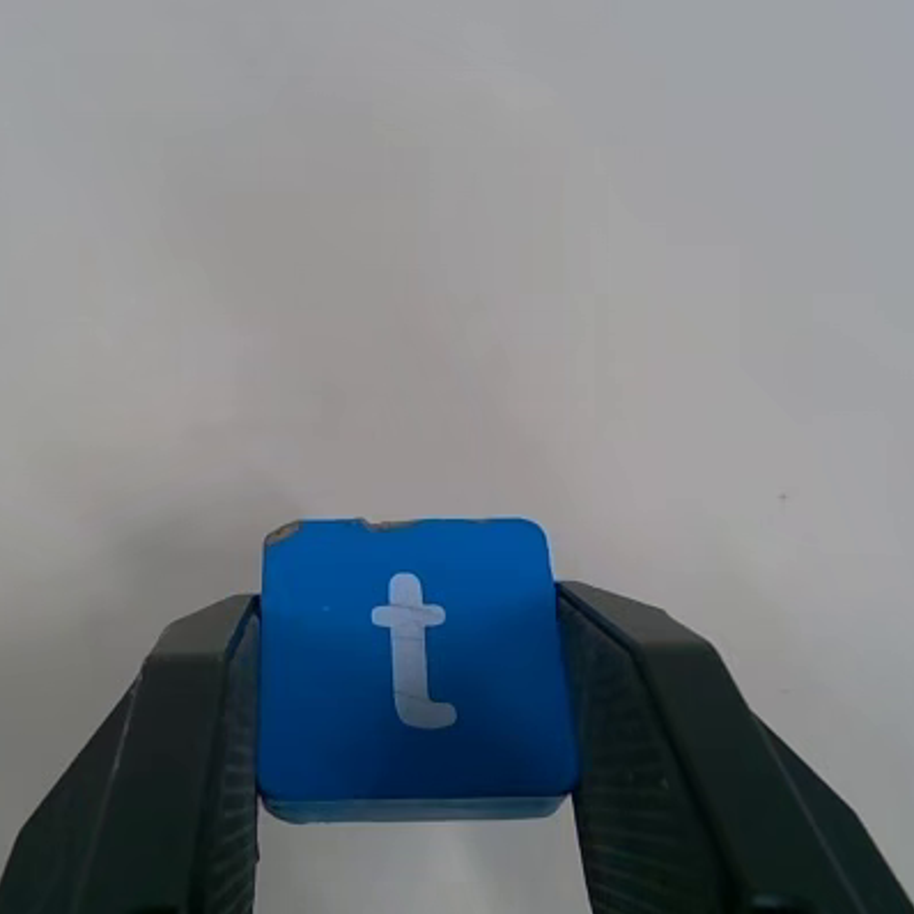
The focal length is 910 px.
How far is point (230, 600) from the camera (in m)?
0.099
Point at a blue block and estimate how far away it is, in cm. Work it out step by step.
Pixel: (414, 701)
Opposite edges: (413, 522), (418, 816)
Size in pixels = sqrt((418 - 413)^2 + (816 - 522)^2) = 294 px
True size: about 3.1 cm
Depth = focal length * true size / size in pixels = 910 * 3.1 / 294 = 9.6 cm
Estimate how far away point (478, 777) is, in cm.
8.7
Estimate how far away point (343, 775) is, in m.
0.087
